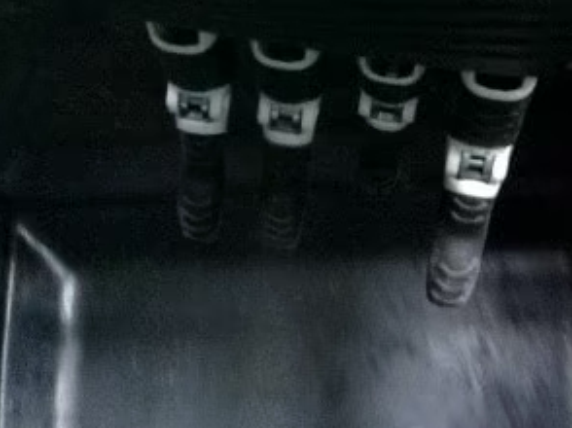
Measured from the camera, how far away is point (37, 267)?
1.179 feet

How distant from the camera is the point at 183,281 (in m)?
0.35

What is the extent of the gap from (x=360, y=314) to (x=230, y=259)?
0.229 ft

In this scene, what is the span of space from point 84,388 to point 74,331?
0.098 feet

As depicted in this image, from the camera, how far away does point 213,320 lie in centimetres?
34.8

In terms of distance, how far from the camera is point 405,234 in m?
0.33

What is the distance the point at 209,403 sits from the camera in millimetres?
339

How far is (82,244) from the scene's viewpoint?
0.36 metres

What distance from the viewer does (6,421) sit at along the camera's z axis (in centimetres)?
33.3

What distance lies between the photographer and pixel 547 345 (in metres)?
0.31

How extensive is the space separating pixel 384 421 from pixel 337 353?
0.04 m

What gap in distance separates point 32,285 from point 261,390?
0.13 metres

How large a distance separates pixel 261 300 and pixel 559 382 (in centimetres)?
14.7

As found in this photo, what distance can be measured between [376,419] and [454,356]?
0.05 meters

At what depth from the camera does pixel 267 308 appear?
34.4 centimetres

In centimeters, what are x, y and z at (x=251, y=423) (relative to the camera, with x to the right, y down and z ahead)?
(-1.7, 10.0, 33.3)

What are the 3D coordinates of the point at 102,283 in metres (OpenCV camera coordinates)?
(-0.096, 0.036, 0.363)

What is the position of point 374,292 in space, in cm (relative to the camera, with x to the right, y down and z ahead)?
(4.2, 3.7, 33.5)
